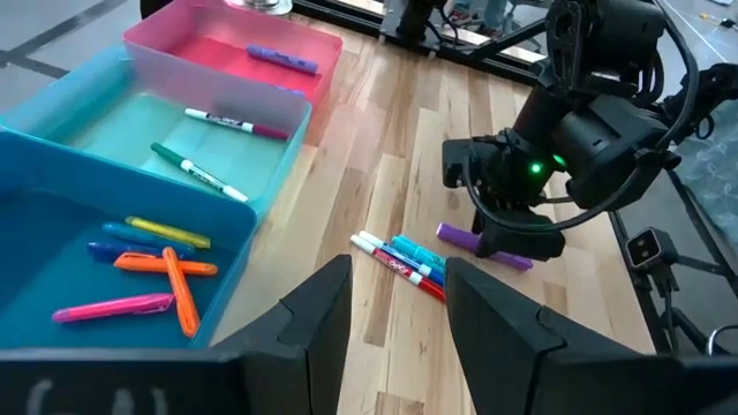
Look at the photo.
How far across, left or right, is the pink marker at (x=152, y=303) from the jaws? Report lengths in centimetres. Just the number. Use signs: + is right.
-20.1
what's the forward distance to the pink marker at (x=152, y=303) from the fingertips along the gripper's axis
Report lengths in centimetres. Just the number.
17.8
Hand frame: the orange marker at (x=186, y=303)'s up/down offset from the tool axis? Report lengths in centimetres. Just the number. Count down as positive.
13.4
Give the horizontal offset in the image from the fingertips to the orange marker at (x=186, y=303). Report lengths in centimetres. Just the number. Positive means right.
-17.5
